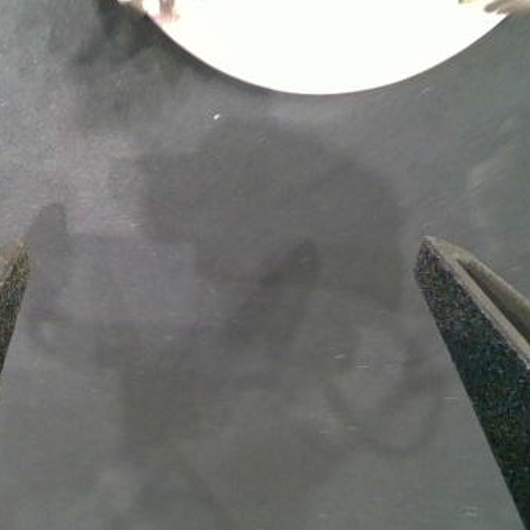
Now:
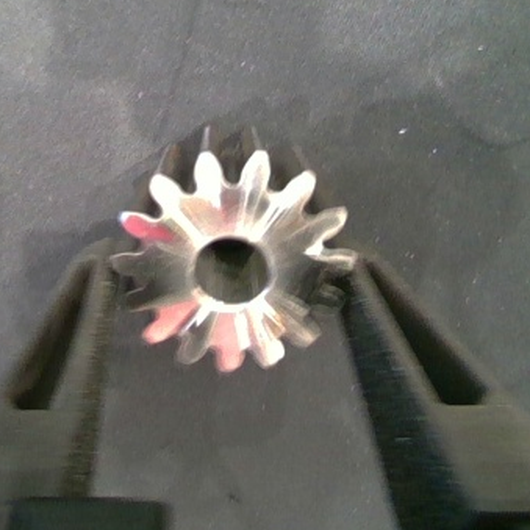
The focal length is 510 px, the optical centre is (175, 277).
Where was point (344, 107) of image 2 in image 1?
[300, 344]
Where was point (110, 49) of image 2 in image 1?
[149, 313]
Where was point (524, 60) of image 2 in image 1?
[409, 318]
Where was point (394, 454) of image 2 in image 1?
on the gripper
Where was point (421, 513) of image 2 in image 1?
on the gripper
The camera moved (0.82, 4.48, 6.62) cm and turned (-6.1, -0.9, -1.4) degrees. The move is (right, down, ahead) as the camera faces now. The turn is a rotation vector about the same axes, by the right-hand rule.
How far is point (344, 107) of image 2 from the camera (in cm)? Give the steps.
Same point in image 1: (300, 344)
Lens distortion: small
Without the rotation = (300, 344) rotated by (6.1, 0.9, 1.4) degrees = (306, 293)
Shift in y = 293 - 107 = 186 px
Pixels from centre = 293 - 277 = 16 px
Depth = (focal length × move down - pixels from centre × move ahead) / shift = (510 × 4.48 - 16 × 6.62) / 186 = (2284.8 - 105.92) / 186 = 2178.88 / 186 = 11.7 cm
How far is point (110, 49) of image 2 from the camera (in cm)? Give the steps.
Same point in image 1: (149, 313)
Lens distortion: small
Without the rotation = (149, 313) rotated by (6.1, 0.9, 1.4) degrees = (157, 258)
Shift in y = 258 - 49 = 209 px
Pixels from centre = 258 - 277 = -19 px
Depth = (focal length × move down - pixels from centre × move ahead) / shift = (510 × 4.48 - (-19) × 6.62) / 209 = (2284.8 - (-125.78)) / 209 = 2410.58 / 209 = 11.5 cm
